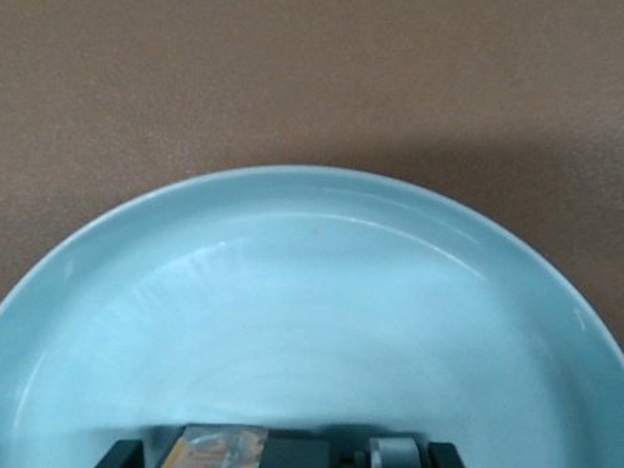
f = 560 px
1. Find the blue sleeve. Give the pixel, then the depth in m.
This image doesn't seem to have a blue sleeve in it.
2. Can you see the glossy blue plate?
yes
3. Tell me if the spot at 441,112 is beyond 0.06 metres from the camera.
yes
